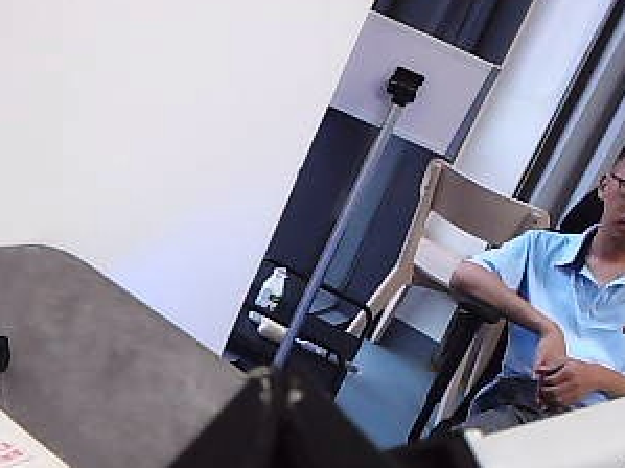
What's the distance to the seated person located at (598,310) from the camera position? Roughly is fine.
~7 ft
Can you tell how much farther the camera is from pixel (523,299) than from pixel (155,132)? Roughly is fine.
~3 ft
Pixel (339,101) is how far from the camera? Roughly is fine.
~6 ft
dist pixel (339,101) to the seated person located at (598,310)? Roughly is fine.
~3 ft
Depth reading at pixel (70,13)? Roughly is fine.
~3 ft
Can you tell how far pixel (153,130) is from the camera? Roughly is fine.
~4 ft
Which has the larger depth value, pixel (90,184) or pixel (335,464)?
pixel (90,184)
